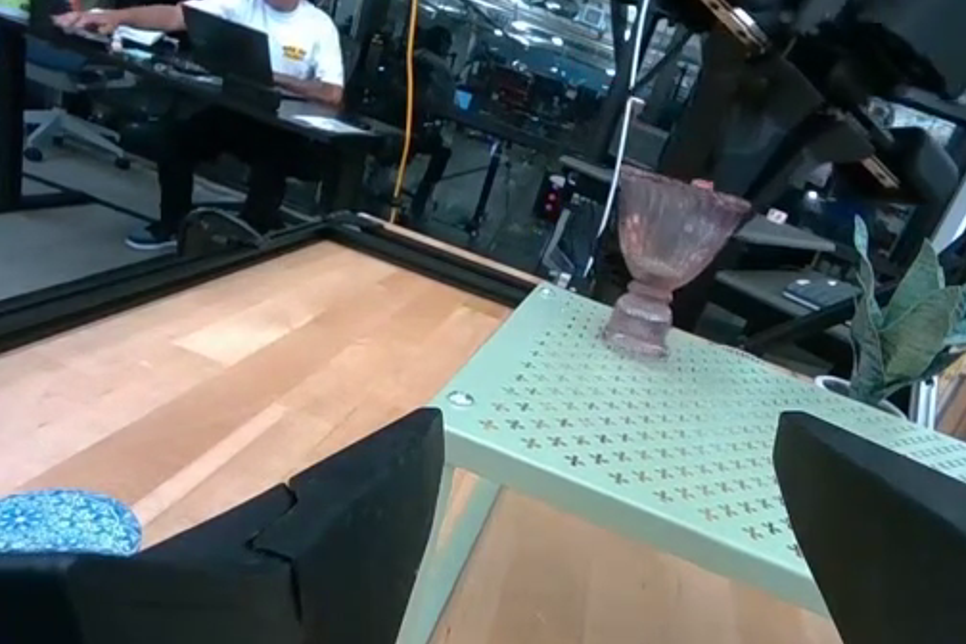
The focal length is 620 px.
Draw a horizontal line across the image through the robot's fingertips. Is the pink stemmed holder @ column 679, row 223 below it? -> no
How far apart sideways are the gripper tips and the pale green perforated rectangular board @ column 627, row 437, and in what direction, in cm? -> right 1.9 centimetres
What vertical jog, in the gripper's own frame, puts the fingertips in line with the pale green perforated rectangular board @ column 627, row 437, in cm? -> down 6.6 centimetres
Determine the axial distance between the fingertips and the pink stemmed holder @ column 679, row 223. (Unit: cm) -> 19.2 centimetres
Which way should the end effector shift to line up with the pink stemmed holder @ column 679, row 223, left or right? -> right
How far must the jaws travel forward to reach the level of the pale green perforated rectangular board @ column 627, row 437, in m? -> 0.114 metres
